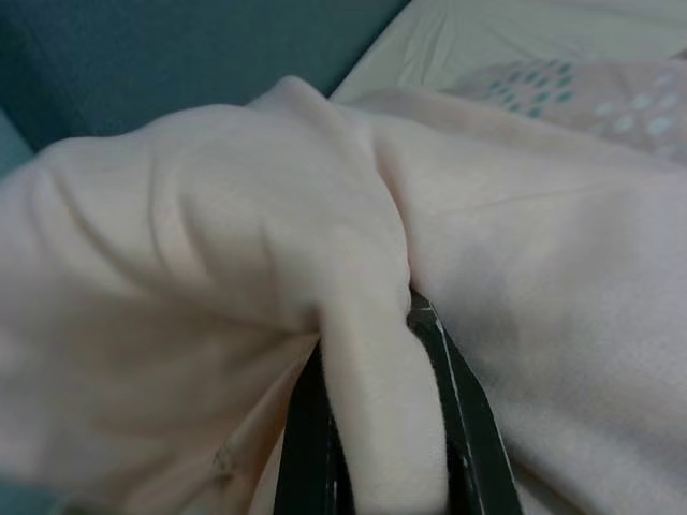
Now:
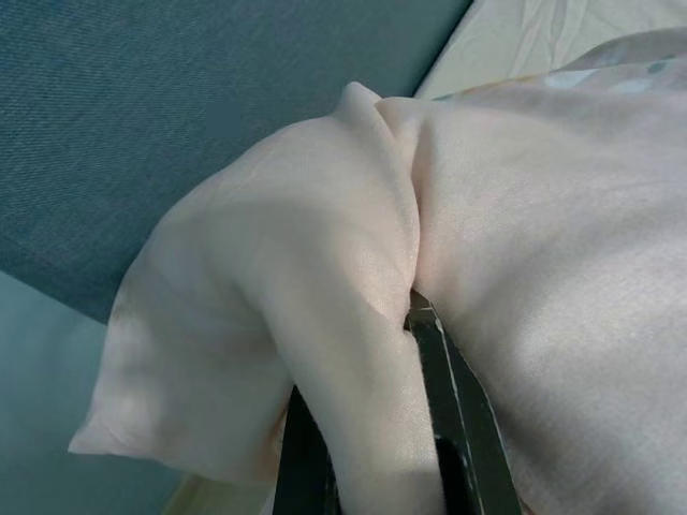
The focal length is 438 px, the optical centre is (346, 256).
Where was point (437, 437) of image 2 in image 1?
on the gripper
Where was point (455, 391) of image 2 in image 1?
on the gripper
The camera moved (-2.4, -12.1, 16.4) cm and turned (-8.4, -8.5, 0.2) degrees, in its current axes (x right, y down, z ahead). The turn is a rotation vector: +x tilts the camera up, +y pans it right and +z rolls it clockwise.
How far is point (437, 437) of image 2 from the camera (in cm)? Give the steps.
Match in image 1: it moves with the camera, so can't triangulate
Depth by eye ≈ 6.3 cm
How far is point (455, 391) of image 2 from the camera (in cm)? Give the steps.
Match in image 1: it moves with the camera, so can't triangulate
Depth by eye ≈ 6.9 cm
